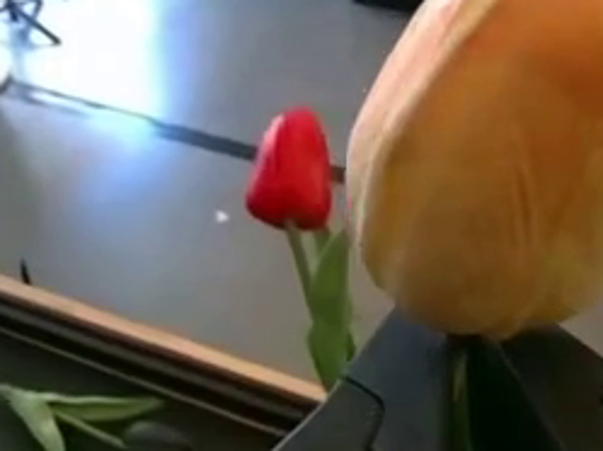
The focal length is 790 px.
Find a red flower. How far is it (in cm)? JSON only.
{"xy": [284, 195], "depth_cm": 28.5}
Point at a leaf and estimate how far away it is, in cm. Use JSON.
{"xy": [27, 401], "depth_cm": 52.3}
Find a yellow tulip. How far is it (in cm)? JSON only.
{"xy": [526, 98], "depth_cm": 7.8}
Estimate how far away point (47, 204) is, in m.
2.078
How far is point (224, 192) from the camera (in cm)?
213.6
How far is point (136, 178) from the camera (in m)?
2.176
